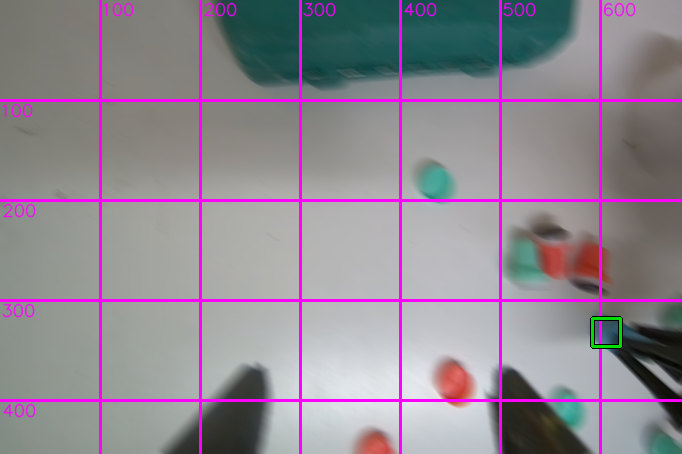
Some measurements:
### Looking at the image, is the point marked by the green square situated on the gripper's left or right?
right

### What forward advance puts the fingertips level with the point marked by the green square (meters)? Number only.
0.142

